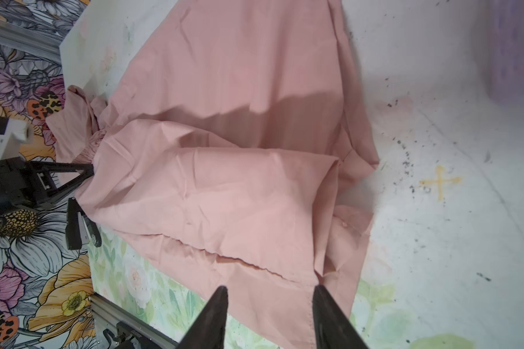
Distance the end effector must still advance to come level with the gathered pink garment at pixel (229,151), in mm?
Something like 101 mm.
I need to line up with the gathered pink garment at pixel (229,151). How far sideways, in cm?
Approximately 3.3 cm left.
